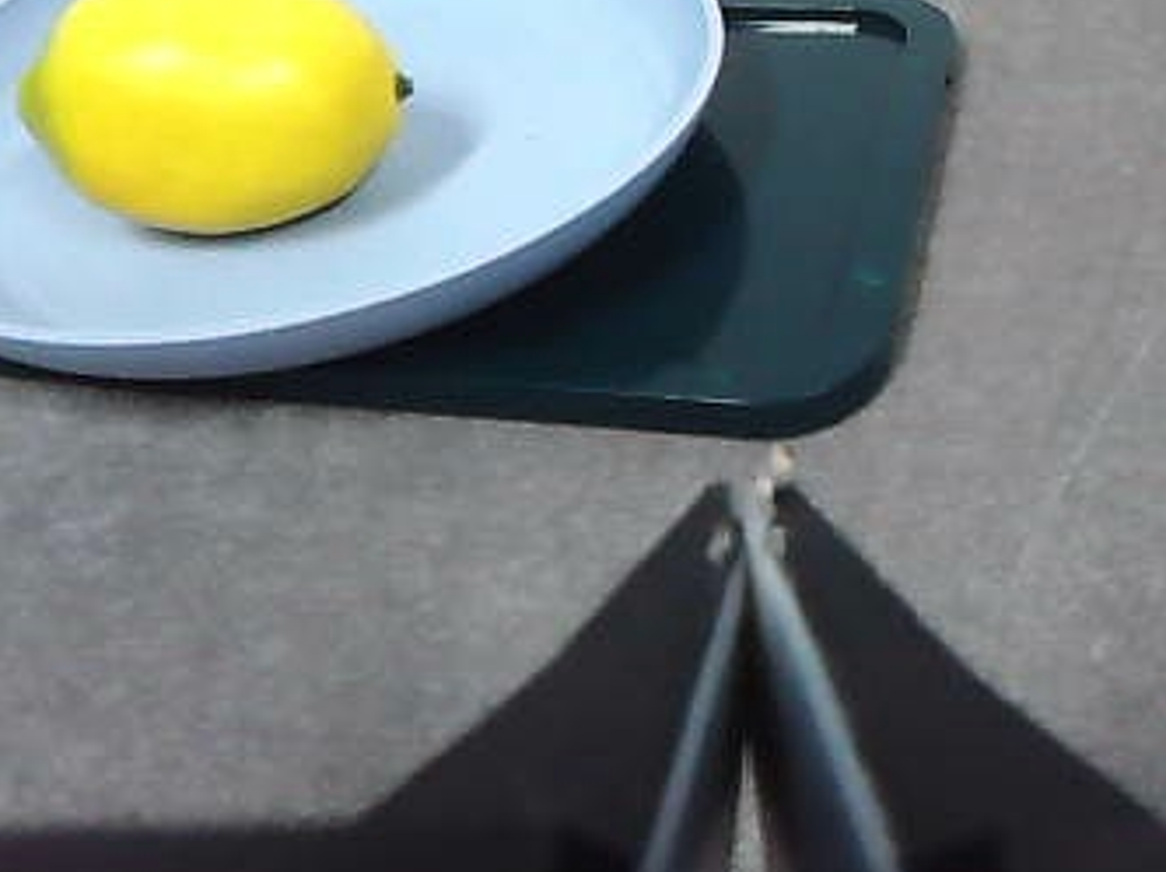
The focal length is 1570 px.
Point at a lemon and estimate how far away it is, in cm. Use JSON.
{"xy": [211, 99], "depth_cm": 31.6}
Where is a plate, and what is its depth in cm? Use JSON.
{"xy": [554, 33], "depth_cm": 40.0}
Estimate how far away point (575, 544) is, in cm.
28.1
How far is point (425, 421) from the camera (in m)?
0.311
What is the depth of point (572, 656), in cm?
9.7
